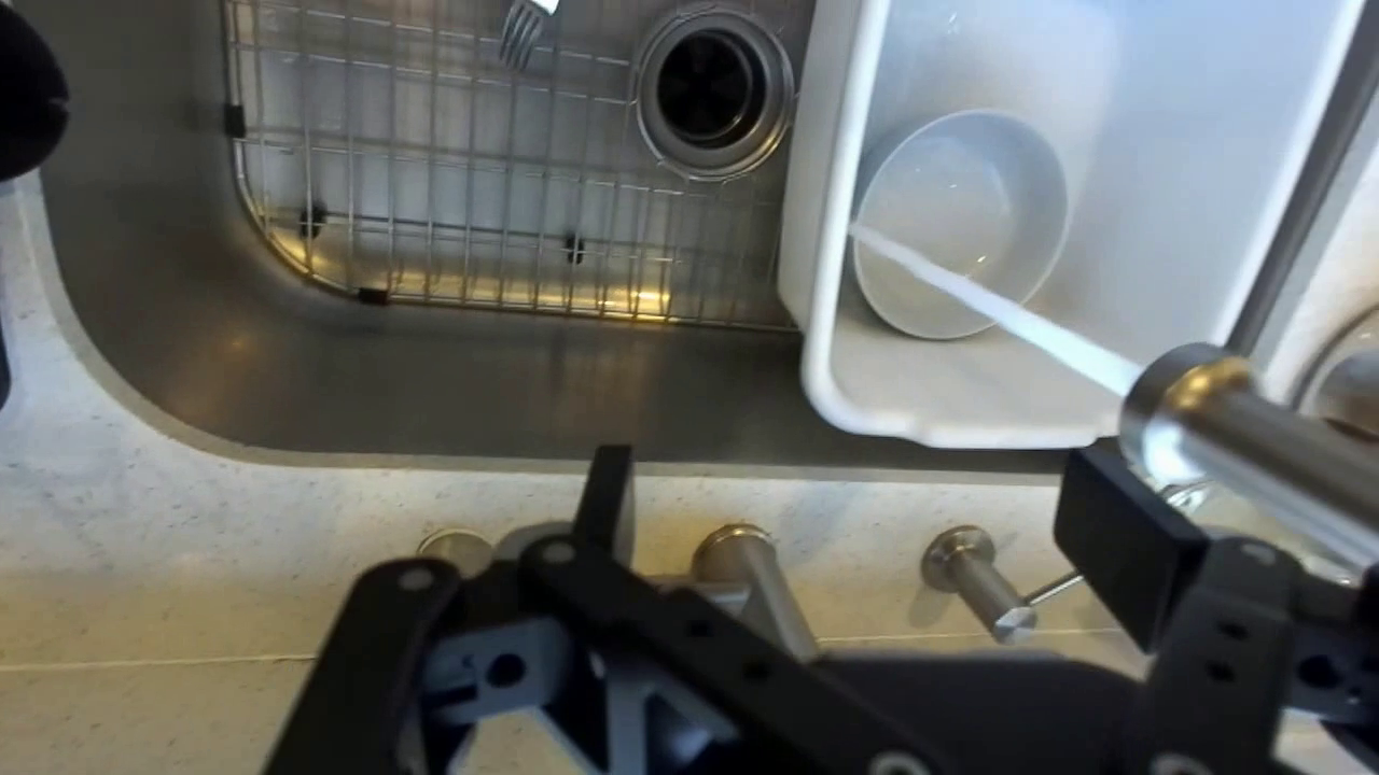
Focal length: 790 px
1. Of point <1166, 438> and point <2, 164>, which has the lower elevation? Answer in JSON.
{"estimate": "point <2, 164>"}
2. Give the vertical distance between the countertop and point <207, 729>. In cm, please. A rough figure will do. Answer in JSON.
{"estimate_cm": 5}
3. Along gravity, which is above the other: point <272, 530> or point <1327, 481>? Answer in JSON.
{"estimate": "point <1327, 481>"}
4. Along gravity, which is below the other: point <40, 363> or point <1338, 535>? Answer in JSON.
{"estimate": "point <40, 363>"}
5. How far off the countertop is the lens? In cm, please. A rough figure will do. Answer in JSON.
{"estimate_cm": 39}
